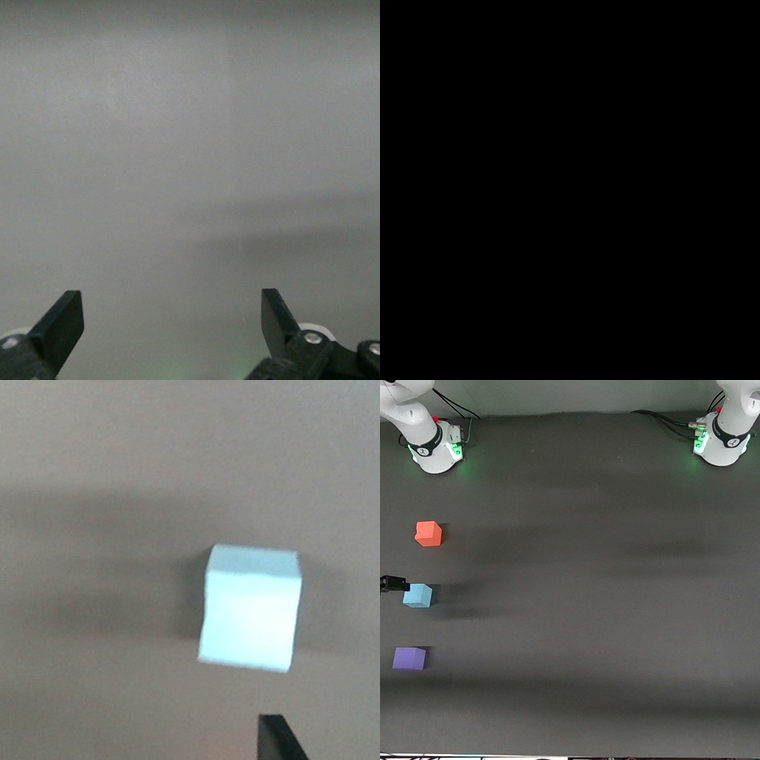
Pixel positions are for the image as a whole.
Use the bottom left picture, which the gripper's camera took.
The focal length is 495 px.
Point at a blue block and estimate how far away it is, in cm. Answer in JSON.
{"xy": [250, 607], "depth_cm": 30.8}
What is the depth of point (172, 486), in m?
0.355
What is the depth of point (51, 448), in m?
0.365
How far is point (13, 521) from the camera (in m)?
0.390
